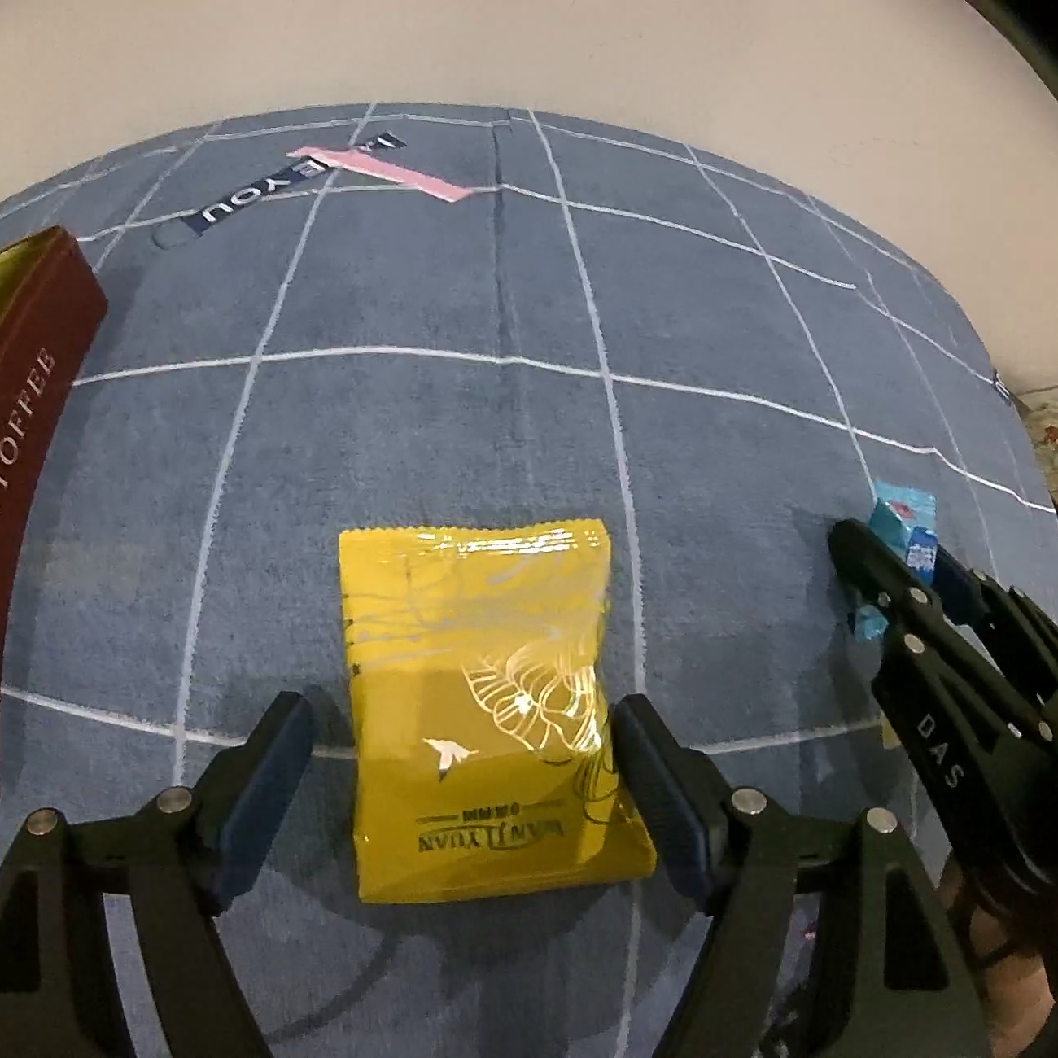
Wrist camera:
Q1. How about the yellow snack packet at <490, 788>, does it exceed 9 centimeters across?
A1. No.

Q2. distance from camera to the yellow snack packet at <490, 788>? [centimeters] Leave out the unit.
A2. 10.0

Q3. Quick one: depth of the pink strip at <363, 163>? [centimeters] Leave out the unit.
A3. 21.4

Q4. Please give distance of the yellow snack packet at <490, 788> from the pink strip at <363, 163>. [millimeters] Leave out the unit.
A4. 305

